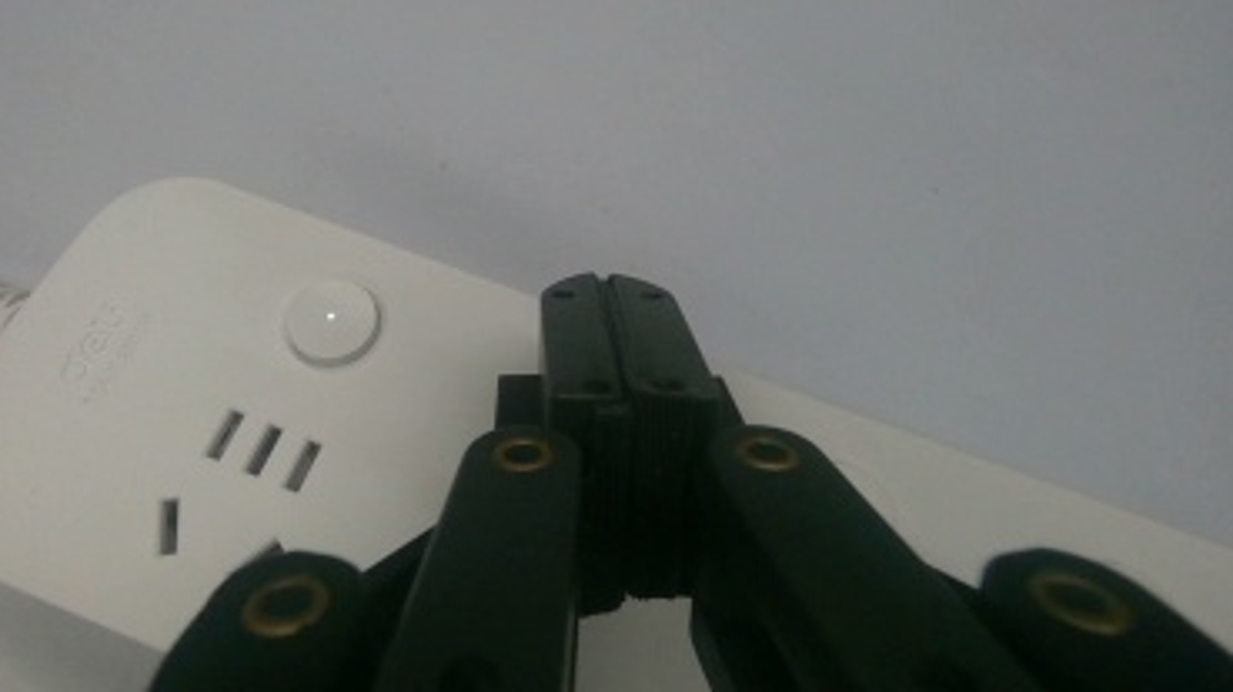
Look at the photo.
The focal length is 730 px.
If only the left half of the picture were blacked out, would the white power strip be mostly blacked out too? yes
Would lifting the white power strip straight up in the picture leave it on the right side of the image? no
